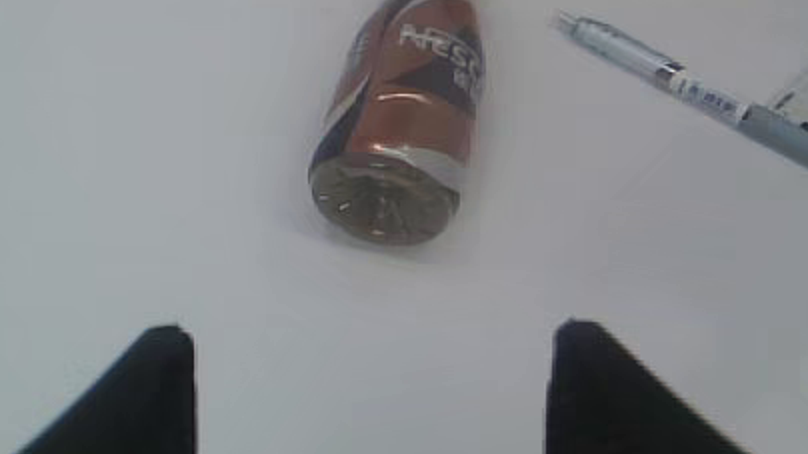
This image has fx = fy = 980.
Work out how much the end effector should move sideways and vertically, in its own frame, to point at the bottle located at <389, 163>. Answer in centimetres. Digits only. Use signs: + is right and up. (+0.9, -6.3)
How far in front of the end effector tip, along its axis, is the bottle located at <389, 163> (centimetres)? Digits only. 22.3
